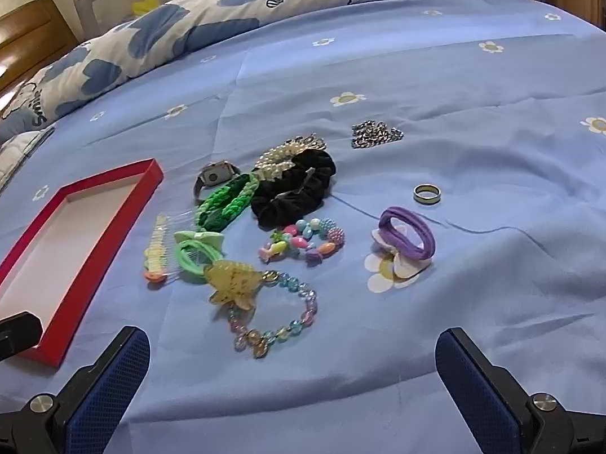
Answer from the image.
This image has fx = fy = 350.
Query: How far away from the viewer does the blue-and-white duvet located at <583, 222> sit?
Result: 19 cm.
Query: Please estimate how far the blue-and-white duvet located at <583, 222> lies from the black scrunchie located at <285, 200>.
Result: 24 cm.
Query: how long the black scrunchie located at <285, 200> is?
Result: 9 cm.
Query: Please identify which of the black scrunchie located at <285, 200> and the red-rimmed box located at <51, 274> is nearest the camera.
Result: The black scrunchie.
